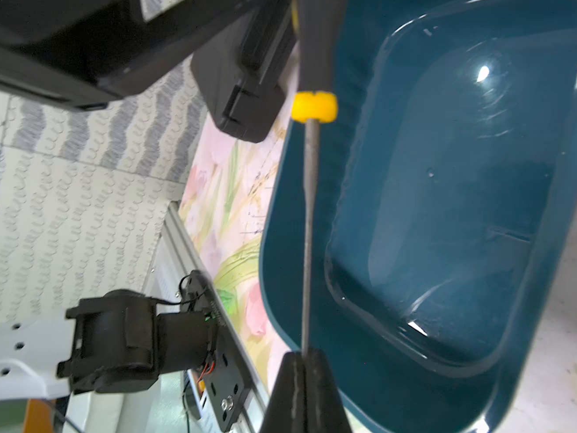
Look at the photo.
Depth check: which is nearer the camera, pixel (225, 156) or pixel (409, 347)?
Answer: pixel (409, 347)
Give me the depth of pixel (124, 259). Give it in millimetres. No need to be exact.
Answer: 619
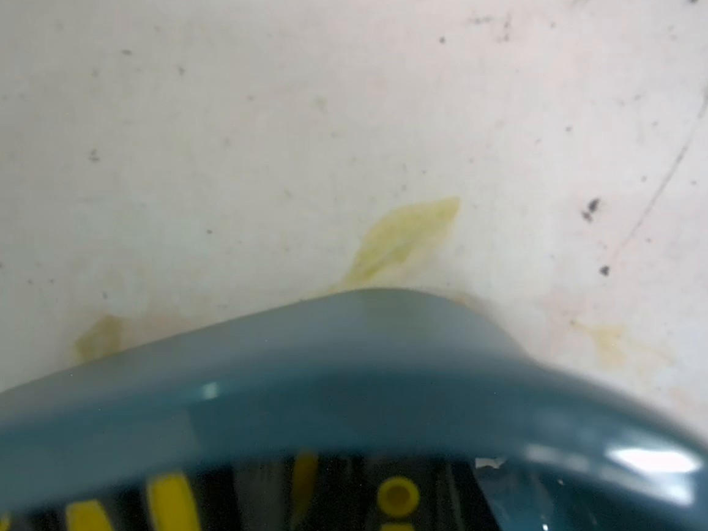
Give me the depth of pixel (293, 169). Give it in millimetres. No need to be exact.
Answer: 92
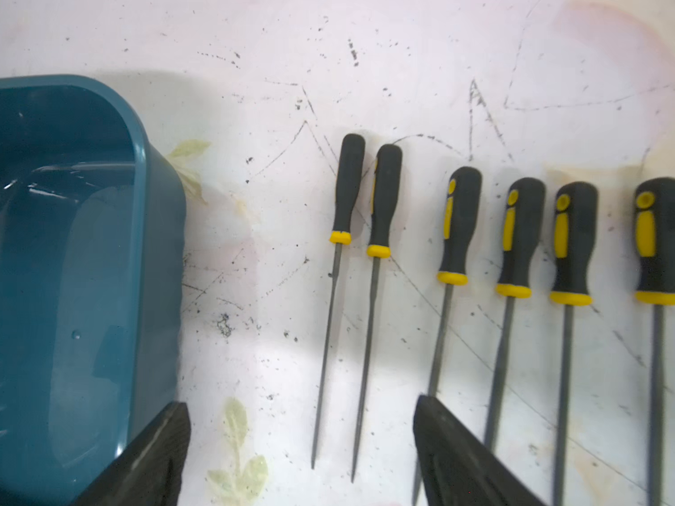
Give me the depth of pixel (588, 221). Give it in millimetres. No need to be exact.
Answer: 175
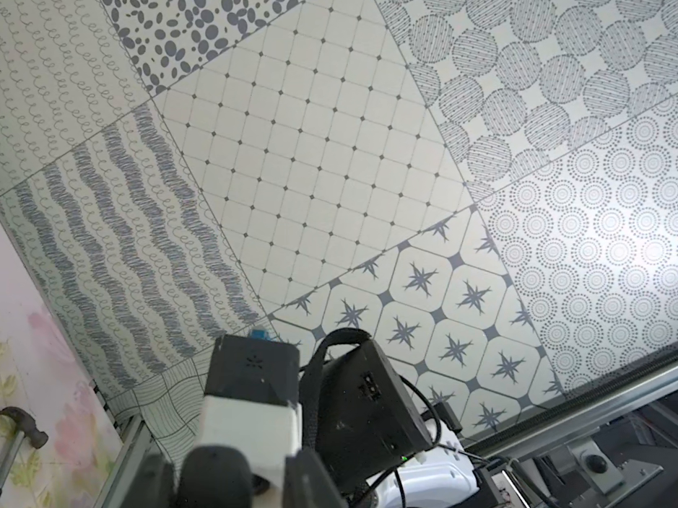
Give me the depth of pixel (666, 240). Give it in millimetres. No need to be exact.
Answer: 793
